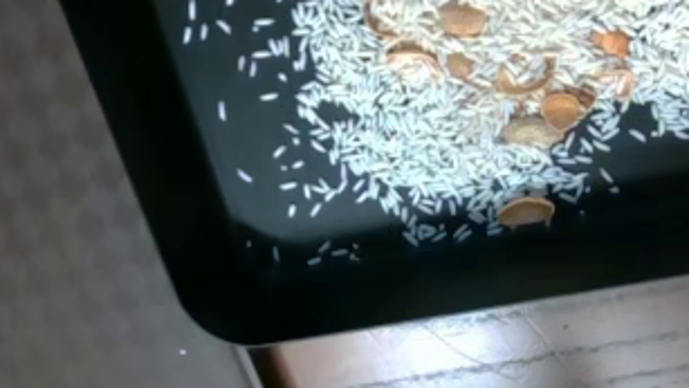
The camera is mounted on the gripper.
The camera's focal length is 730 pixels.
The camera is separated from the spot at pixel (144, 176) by 26cm.
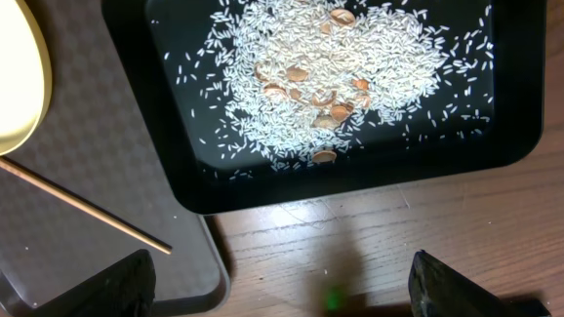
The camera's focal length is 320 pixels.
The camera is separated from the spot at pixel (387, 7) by 23cm.
